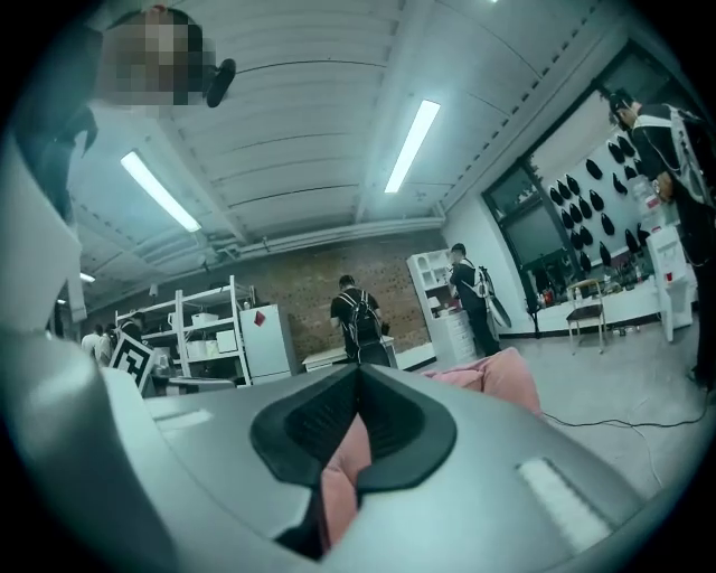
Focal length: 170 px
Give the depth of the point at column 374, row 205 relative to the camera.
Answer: Looks like 2.799 m.
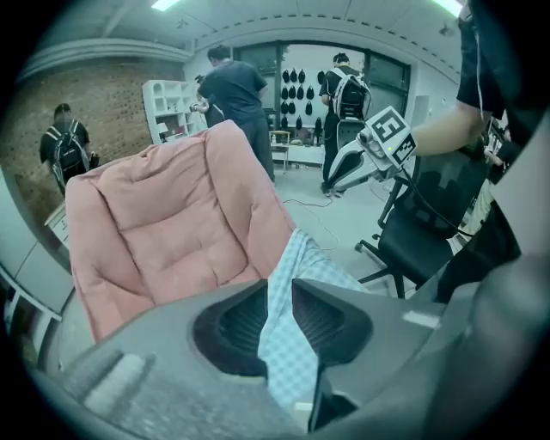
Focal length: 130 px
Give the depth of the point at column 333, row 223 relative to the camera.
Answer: Looks like 1.305 m.
